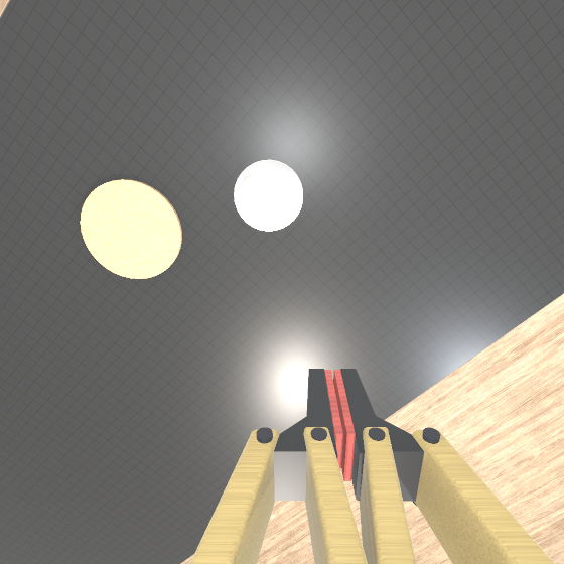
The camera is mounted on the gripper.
larger camera distance the ball @ <268, 195> or point <515, 269>: point <515, 269>
larger camera distance point <455, 194> or point <156, 309>: point <156, 309>
larger camera distance point <55, 524> or point <529, 180>: point <55, 524>
